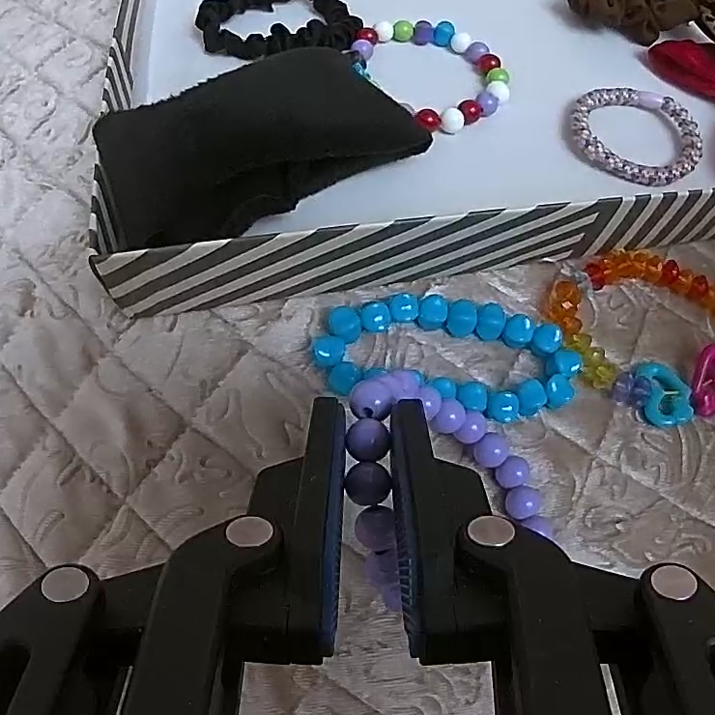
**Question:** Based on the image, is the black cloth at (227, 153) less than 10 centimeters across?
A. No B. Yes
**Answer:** B. Yes

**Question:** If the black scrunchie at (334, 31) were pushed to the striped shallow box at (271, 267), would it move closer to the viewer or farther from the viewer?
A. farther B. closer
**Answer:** B. closer

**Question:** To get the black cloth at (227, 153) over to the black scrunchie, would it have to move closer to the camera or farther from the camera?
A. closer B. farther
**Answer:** B. farther

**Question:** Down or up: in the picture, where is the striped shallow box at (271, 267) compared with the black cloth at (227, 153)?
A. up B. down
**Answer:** B. down

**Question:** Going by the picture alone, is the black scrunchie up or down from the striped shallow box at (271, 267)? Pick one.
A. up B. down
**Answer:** A. up

